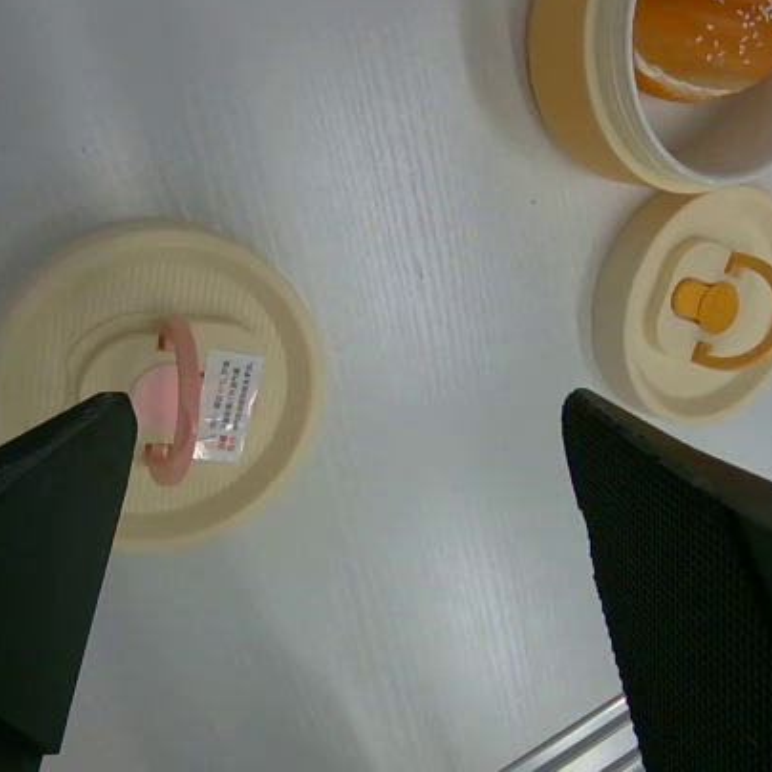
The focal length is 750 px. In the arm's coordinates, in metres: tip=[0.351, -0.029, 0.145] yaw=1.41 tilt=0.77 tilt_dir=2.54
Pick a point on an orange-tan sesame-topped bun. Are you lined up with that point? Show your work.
Orange-tan sesame-topped bun: at (715, 27)
Going straight down, the gripper lands at: (219, 312)
Error right in the picture ≈ 0.168 m
Error up in the picture ≈ 0.095 m
Picture right, in the arm's axes = (cos(yaw), sin(yaw)) = (cos(1.41), sin(1.41)) = (0.160, 0.987)
Picture up, in the arm's axes = (-sin(yaw), cos(yaw)) = (-0.987, 0.160)
Move = error right × picture right + error up × picture up = 0.168 × (0.160, 0.987) + 0.095 × (-0.987, 0.160) = (-0.067, 0.181) m
New position = tip + move = (0.351, -0.029) + (-0.067, 0.181) = (0.284, 0.152) m
Distance to move = √((-0.067)² + 0.181²) = 0.193 m
Lined up (within 0.02 m)? 0.193 ≥ 0.02, so no
